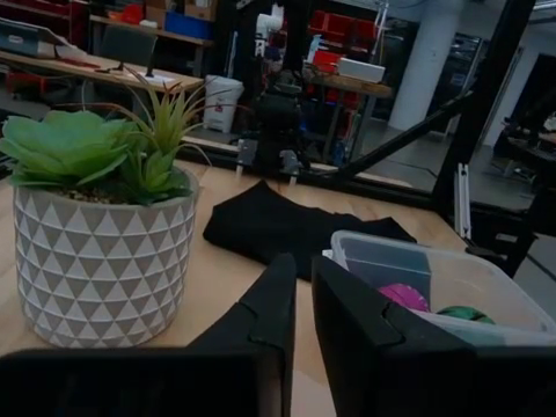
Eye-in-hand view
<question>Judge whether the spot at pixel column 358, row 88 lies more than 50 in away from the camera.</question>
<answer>Yes.</answer>
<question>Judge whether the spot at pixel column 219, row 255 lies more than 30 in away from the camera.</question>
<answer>No.</answer>
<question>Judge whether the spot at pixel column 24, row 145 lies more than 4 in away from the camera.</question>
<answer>Yes.</answer>
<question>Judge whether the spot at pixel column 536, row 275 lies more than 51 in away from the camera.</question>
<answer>Yes.</answer>
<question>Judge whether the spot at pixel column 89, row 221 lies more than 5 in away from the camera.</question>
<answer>Yes.</answer>
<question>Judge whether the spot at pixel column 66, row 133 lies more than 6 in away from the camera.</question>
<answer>Yes.</answer>
